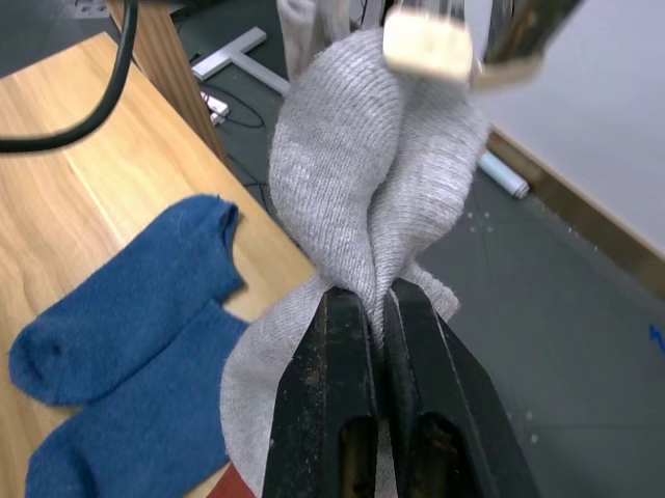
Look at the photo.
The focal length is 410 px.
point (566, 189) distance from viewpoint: 41in.
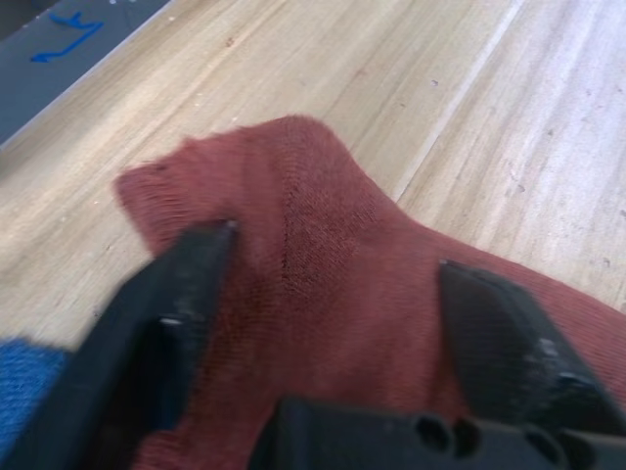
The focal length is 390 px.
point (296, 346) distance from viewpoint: 4in.
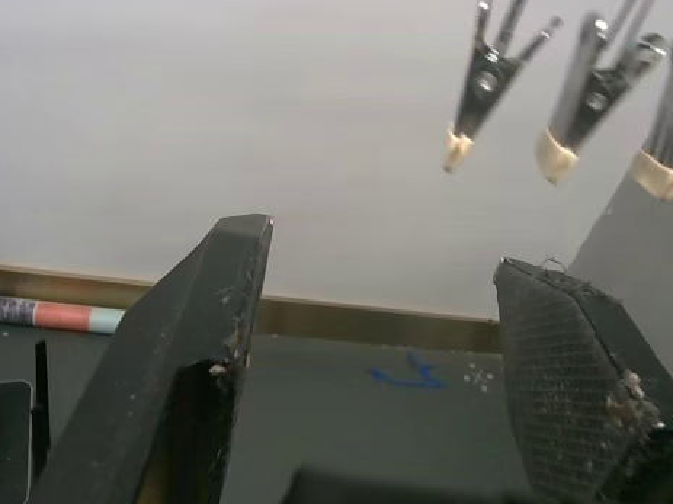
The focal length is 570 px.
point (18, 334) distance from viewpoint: 36in.
